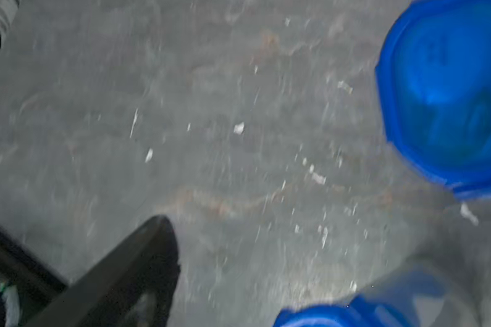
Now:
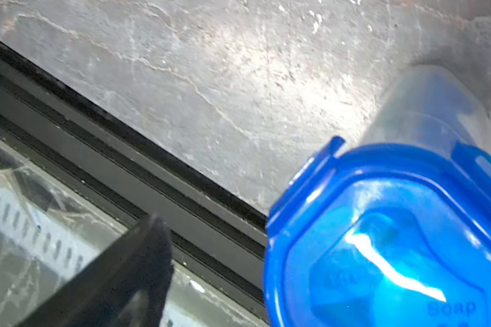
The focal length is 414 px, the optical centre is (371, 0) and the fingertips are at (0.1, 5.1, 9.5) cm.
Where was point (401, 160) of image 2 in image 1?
[320, 311]
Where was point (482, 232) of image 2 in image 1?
out of view
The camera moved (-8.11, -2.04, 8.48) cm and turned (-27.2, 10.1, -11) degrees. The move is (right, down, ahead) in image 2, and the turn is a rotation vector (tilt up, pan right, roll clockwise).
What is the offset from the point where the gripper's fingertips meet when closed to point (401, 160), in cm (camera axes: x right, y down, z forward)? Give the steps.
Same point in image 1: (320, 311)
Lens distortion: small
Corrected for the turn = (320, 311) rotated by (27.2, -10.1, 11) degrees = (227, 60)
Disparity in x = 227 − 401 = -174 px
Pixels from centre = 227 − 371 = -144 px
Depth = (focal length × move right − pixels from centre × move ahead) ÷ disparity = (414 × (-8.11) − (-144) × 8.48) ÷ (-174) = (-3357.54 − (-1221.12)) ÷ (-174) = -2136.42 ÷ (-174) = 12.3 cm
Right of the camera ≈ 0.9 cm
Down from the camera ≈ 4.4 cm
Offset = (right, down, depth) − fingertips = (0.9, 4.4, 12.3) − (0.1, 5.1, 9.5) = (0.8, -0.7, 2.8) cm
Between the fingers? no
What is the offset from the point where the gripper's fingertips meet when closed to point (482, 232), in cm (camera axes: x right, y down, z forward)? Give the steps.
Same point in image 1: out of view, so can't triangulate
Estimated depth ≈ 11.4 cm
Right of the camera ≈ 3.1 cm
Down from the camera ≈ 6.0 cm
Offset = (right, down, depth) − fingertips = (3.1, 6.0, 11.4) − (0.1, 5.1, 9.5) = (3.0, 0.9, 1.9) cm
Between the fingers? maybe
